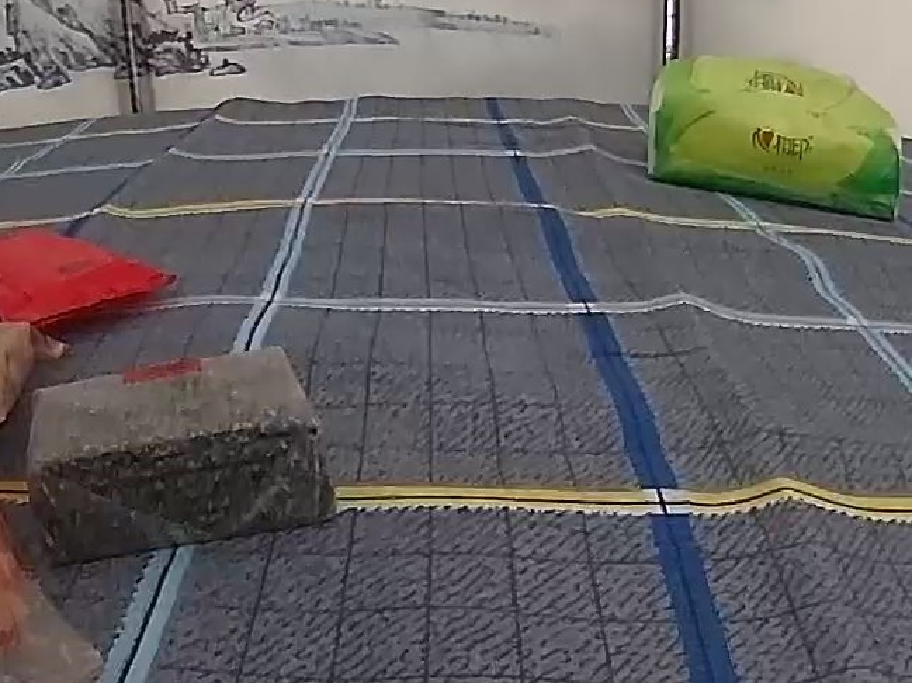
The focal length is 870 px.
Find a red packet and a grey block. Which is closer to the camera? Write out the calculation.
Red packet: pixel (42, 278), depth ≈ 28.3 cm
Grey block: pixel (205, 450), depth ≈ 16.8 cm
Comparison: 16.8 < 28.3
Closer: grey block
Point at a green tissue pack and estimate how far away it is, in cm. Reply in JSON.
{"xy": [745, 127], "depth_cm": 36.7}
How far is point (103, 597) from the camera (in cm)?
16.5
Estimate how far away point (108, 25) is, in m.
0.72
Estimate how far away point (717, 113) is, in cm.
37.1
